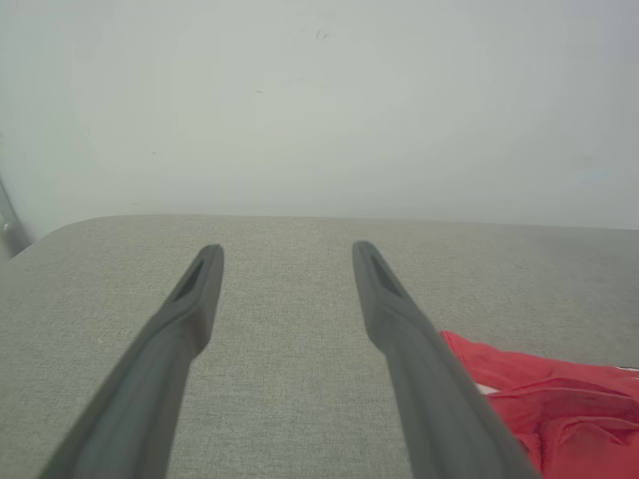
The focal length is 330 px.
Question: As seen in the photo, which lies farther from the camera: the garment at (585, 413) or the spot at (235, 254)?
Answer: spot at (235, 254)

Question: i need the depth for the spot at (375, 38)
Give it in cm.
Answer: 53.1

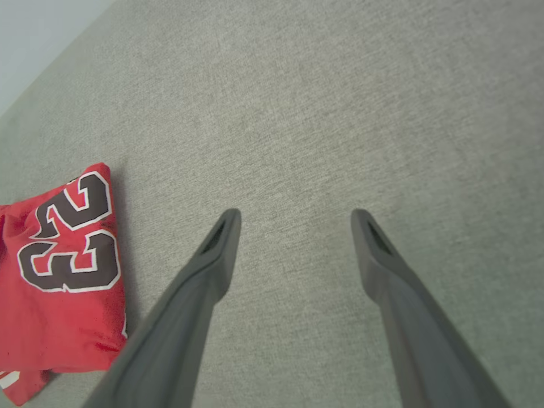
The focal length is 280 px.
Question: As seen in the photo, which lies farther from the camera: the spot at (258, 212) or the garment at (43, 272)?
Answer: garment at (43, 272)

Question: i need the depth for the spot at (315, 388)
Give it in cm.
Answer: 14.1

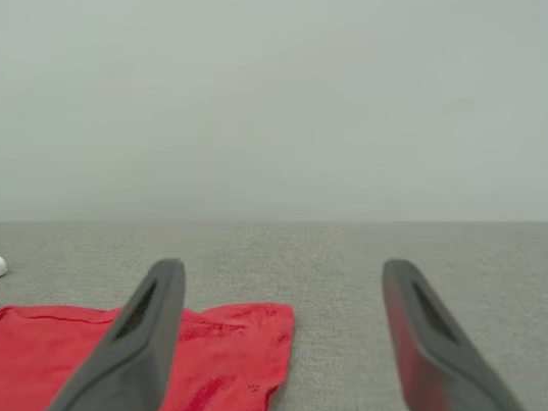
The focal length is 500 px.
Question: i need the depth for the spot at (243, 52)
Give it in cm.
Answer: 58.3

